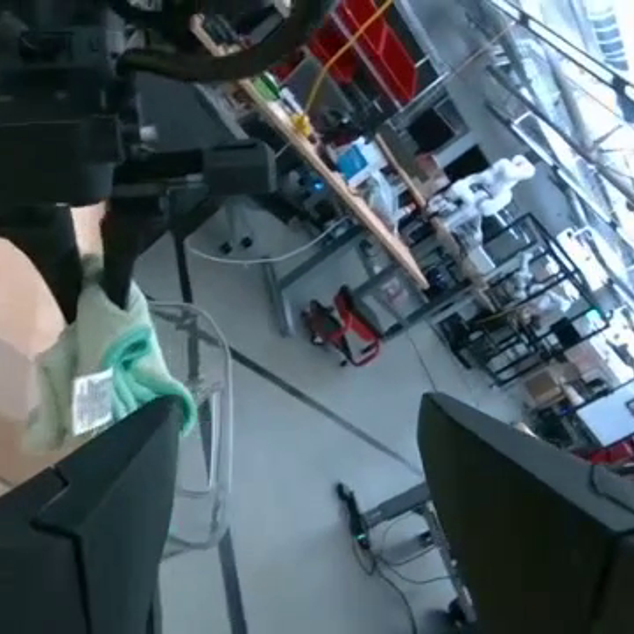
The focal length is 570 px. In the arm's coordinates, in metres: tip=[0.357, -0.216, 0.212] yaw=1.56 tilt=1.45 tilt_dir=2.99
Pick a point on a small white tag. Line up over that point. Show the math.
Small white tag: at (92, 386)
Going straight down, the gripper lands: left of the picture
Offset right in the picture ≈ 0.015 m
Offset up in the picture ≈ 0.128 m
Picture right, in the arm's axes = (cos(yaw), sin(yaw)) = (cos(1.56), sin(1.56)) = (0.011, 1.000)
Picture up, in the arm's axes = (-sin(yaw), cos(yaw)) = (-1.000, 0.011)
Move = offset right × picture right + offset up × picture up = 0.015 × (0.011, 1.000) + 0.128 × (-1.000, 0.011) = (-0.128, 0.016) m
New position = tip + move = (0.357, -0.216) + (-0.128, 0.016) = (0.229, -0.200) m
Distance to move = √((-0.128)² + 0.016²) = 0.129 m
Lined up before the move (within 0.02 m)? 0.129 ≥ 0.02, so no
